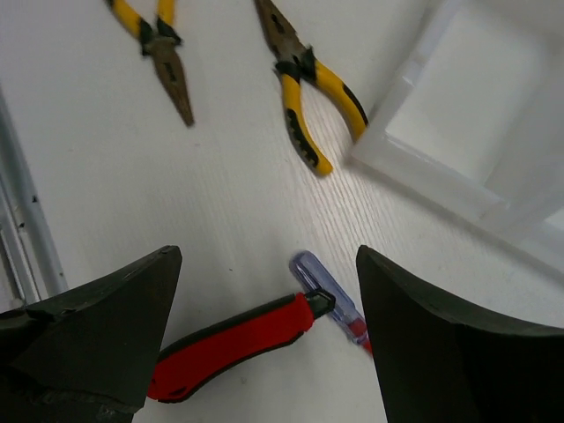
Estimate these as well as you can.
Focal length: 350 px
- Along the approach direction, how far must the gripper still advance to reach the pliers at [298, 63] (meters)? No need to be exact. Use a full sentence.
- The approach depth from the fingertips to the pliers at [298, 63] is about 0.18 meters.
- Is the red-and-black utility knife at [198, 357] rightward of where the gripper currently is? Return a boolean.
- false
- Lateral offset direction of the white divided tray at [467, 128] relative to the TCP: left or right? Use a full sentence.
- From the hand's current position, the white divided tray at [467, 128] is to the right.
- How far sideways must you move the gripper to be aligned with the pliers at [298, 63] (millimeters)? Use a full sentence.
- Centering the tool tip on the pliers at [298, 63] calls for a sideways translation of 18 millimeters right.
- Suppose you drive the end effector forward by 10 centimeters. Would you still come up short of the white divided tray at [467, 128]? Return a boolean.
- true
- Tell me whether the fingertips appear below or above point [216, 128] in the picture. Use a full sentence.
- In the picture, the fingertips are below point [216, 128].
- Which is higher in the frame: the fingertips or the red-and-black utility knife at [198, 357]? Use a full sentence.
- In the frame, the fingertips appear higher than the red-and-black utility knife at [198, 357].
